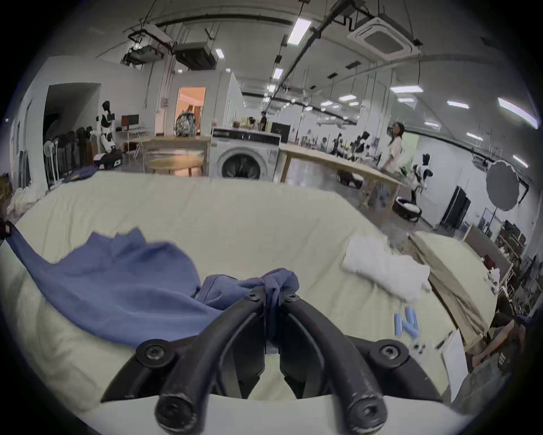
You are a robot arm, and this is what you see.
Query: Work out how far pixel [389, 130] is from pixel [284, 76]. Measure in m. Tell me briefly.
Result: About 5.13 m.
Query: Looking at this photo, what's the depth of pixel [371, 111], in m? Tell me briefly.
Result: Looks like 4.58 m.
Query: Where along the depth axis is pixel [150, 238], counting from the camera, in m? Tell me briefly.
Result: The camera is 0.36 m from pixel [150, 238].
Query: For pixel [284, 76] and pixel [239, 149], how much farther from the camera is the first, in m? Tell me briefly.
Result: Pixel [284, 76] is 4.11 m farther back.
Query: How far away from the viewer does pixel [219, 122] sit, in m? Tell me briefly.
Result: 5.16 m, roughly.
Query: Based on this photo, what's the distance between pixel [219, 122] and pixel [227, 81], in m? Tell me briefly.
Result: That's roughly 1.68 m.
